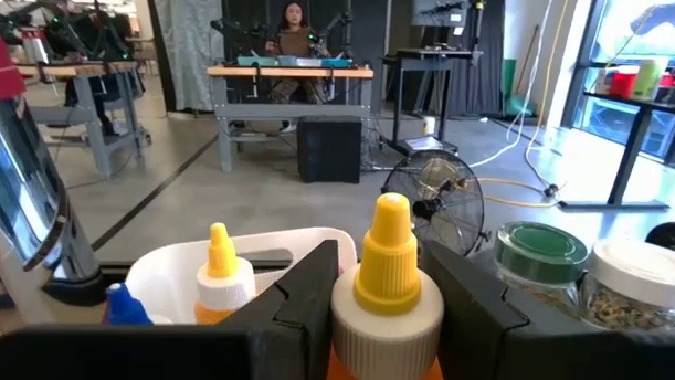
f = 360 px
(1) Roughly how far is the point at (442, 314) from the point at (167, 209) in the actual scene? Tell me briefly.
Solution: As the crow flies, the point at (442, 314) to the point at (167, 209) is 250.5 centimetres.
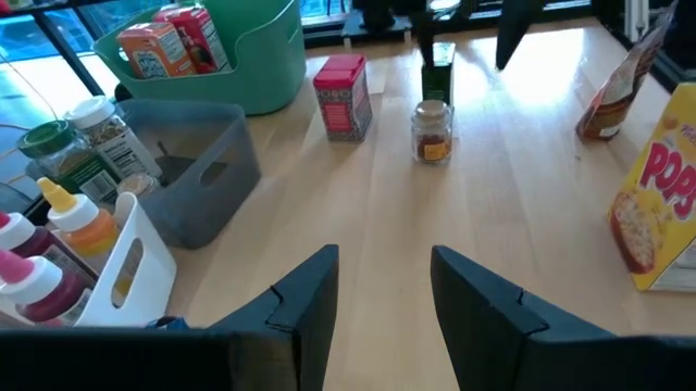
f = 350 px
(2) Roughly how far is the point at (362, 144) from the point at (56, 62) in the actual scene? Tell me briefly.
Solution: As the crow flies, the point at (362, 144) to the point at (56, 62) is 444.9 centimetres.
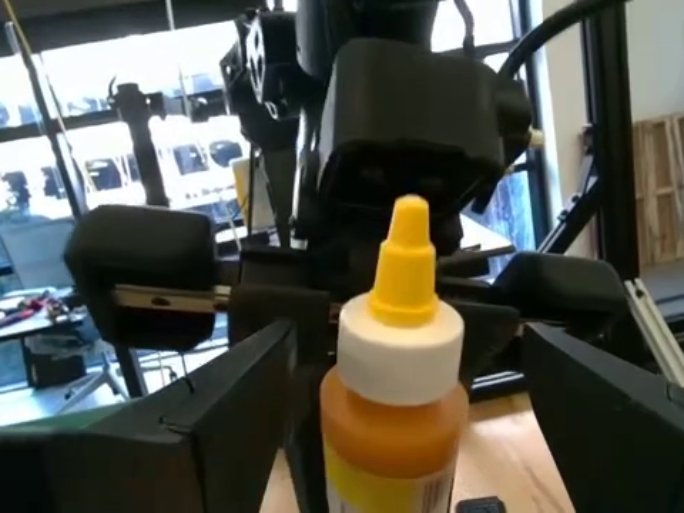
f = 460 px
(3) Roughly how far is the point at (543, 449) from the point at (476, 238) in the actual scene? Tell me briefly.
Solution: As the crow flies, the point at (543, 449) to the point at (476, 238) is 67.1 centimetres.
